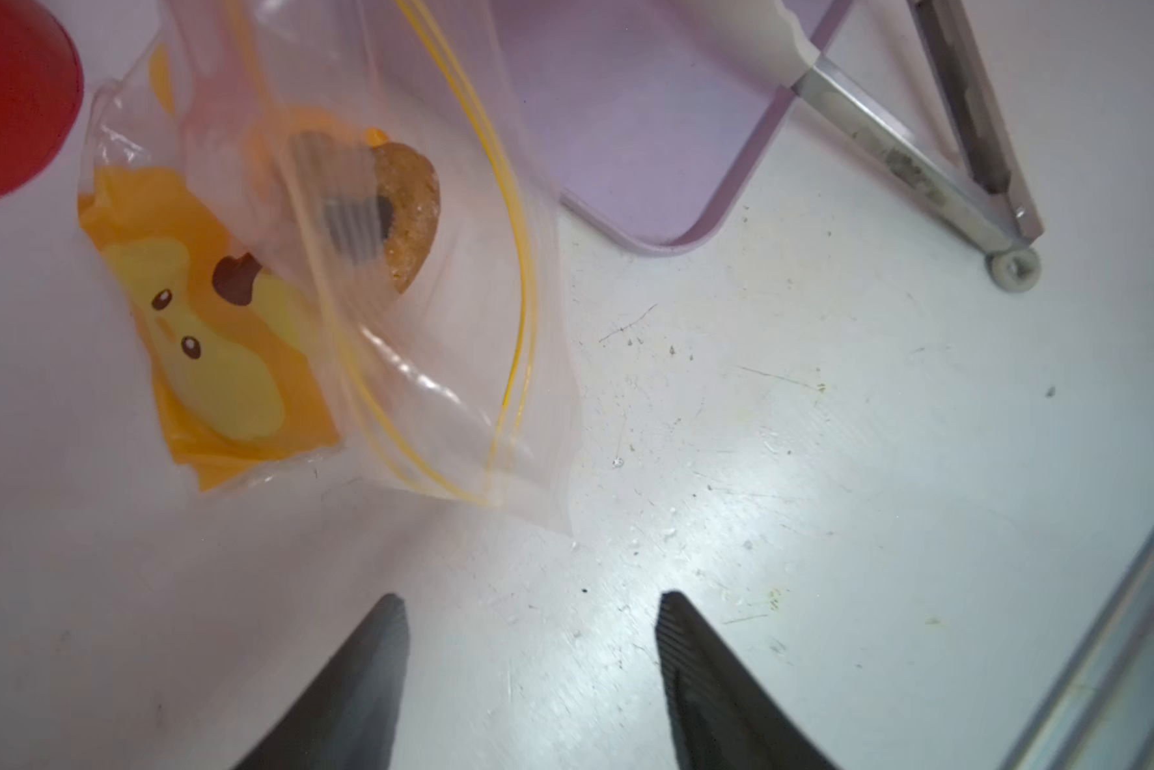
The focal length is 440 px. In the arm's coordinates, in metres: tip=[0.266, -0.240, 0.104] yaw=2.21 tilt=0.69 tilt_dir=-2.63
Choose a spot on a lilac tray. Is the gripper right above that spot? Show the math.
Lilac tray: at (647, 125)
Going straight down, the gripper lands at: (508, 547)
Error right in the image ≈ 0.069 m
Error up in the image ≈ 0.192 m
Image right, in the arm's axes = (cos(yaw), sin(yaw)) = (cos(2.21), sin(2.21)) = (-0.597, 0.803)
Image up, in the arm's axes = (-sin(yaw), cos(yaw)) = (-0.803, -0.597)
Move = error right * image right + error up * image up = 0.069 * (-0.597, 0.803) + 0.192 * (-0.803, -0.597) = (-0.195, -0.059) m
New position = tip + move = (0.266, -0.240) + (-0.195, -0.059) = (0.071, -0.299) m
Distance to move = sqrt((-0.195)^2 + (-0.059)^2) = 0.204 m
Lined up (within 0.02 m)? 0.204 >= 0.02, so no
